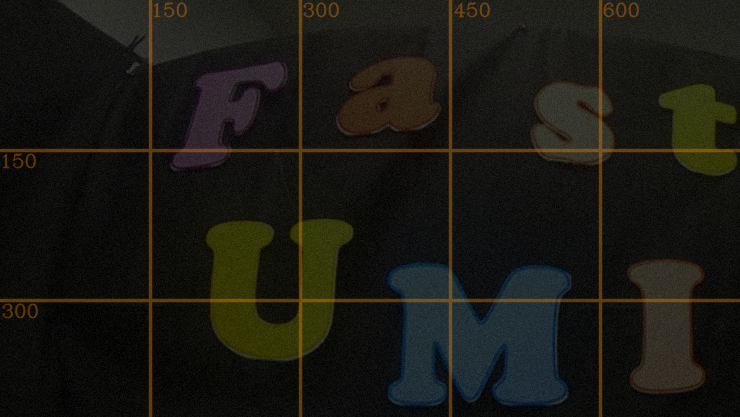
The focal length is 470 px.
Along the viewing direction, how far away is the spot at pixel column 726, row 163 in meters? ~0.788 metres
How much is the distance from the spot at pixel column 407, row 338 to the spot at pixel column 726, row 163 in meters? ~0.797 metres
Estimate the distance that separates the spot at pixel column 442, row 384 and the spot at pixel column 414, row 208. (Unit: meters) ~0.381 metres
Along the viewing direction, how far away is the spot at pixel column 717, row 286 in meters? ~0.704 metres
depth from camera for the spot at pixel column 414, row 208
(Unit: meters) ~0.899 metres
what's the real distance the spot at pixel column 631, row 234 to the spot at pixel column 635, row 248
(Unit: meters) ~0.034 metres
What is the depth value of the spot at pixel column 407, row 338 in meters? ~0.821 metres
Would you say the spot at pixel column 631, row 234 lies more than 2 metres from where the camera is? no
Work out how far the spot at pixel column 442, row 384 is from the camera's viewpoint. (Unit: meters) ~0.777 metres
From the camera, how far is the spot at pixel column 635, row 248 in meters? ~0.778 metres
